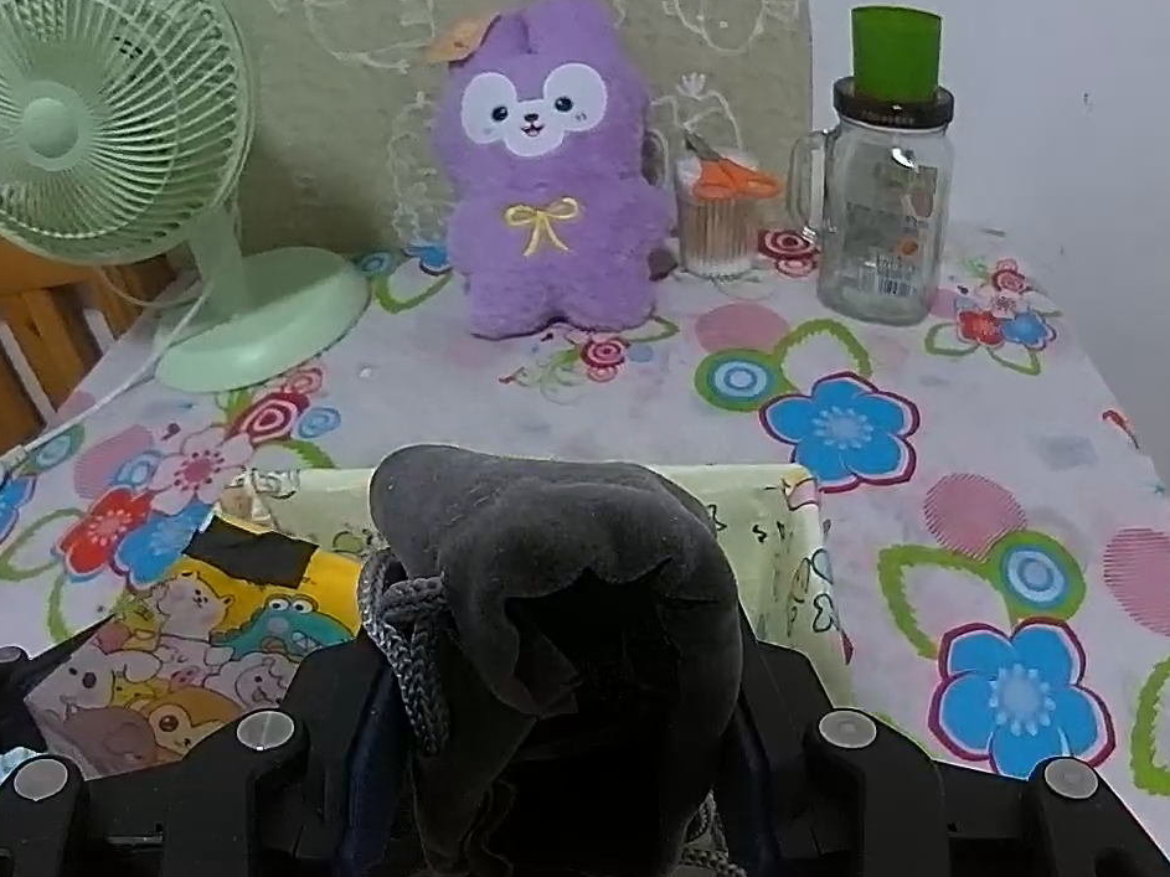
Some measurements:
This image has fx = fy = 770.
gripper opening for the purple plush toy near (556, 226) (meters): 0.12
the green desk fan near (87, 70) camera distance (meters): 0.31
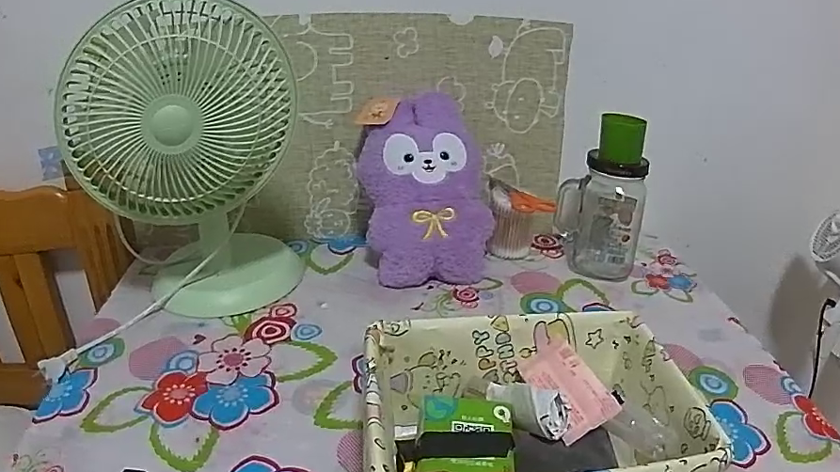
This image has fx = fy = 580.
gripper opening for the purple plush bunny near (420, 164) (meters): 0.12
the purple plush bunny near (420, 164) camera distance (meters): 0.61
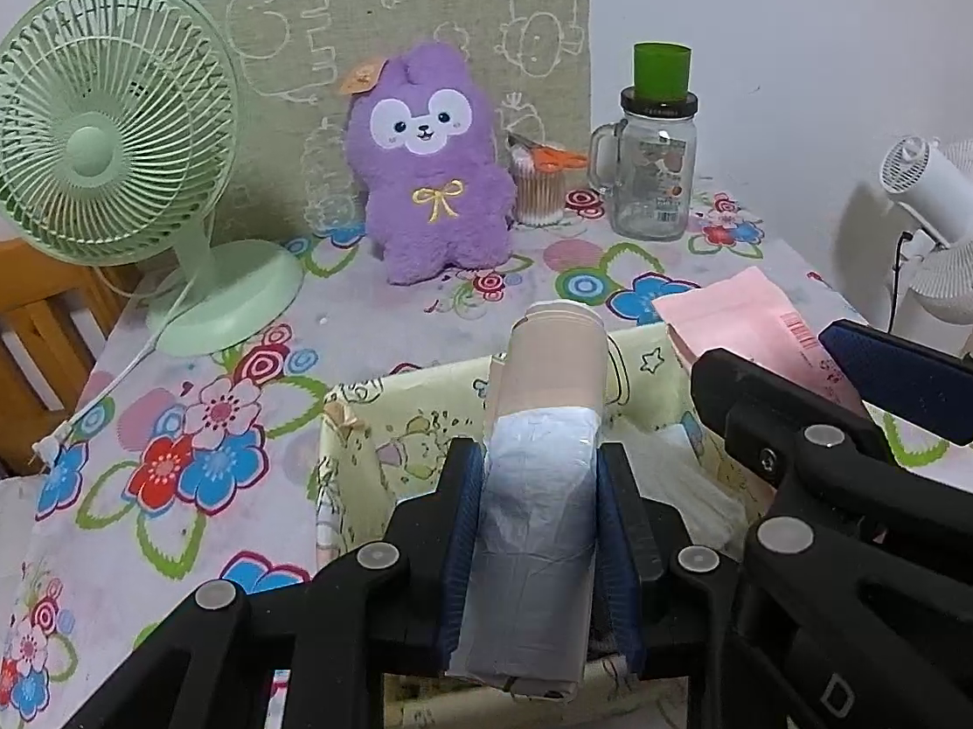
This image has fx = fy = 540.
the green desk fan near (109, 97) camera distance (meters): 0.24
